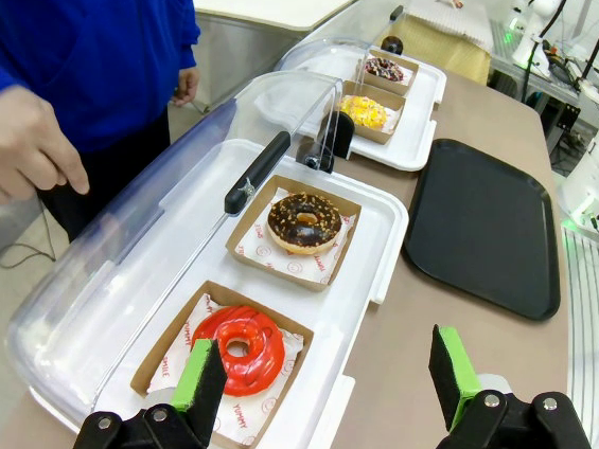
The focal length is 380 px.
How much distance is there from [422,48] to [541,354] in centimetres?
159.3

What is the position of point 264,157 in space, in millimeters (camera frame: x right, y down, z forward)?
(-26, -50, 282)

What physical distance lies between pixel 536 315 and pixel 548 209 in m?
0.250

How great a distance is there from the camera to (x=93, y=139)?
0.601 metres

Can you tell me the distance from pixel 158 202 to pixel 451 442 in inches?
17.94

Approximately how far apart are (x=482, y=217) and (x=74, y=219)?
831 millimetres

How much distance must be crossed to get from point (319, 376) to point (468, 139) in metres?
0.586

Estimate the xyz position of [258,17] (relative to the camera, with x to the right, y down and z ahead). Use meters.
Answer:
(-0.123, -0.623, 1.037)

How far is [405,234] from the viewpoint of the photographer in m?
0.522

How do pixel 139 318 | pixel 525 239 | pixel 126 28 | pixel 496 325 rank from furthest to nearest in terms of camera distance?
pixel 525 239
pixel 126 28
pixel 496 325
pixel 139 318

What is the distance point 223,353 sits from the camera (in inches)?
13.68

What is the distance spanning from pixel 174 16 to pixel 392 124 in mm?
459

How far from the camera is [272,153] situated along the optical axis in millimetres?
289

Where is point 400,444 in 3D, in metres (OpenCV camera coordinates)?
(0.104, 0.226, 0.341)

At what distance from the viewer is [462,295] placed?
0.475 meters

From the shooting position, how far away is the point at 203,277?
0.439 m

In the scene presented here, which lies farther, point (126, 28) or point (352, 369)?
point (126, 28)

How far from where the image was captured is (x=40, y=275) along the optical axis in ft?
4.295

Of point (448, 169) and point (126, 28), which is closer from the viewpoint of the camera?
point (126, 28)

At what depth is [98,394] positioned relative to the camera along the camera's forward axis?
319mm

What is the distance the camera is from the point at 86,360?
1.146 ft

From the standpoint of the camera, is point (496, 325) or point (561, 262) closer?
point (496, 325)

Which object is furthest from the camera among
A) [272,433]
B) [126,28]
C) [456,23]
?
[456,23]
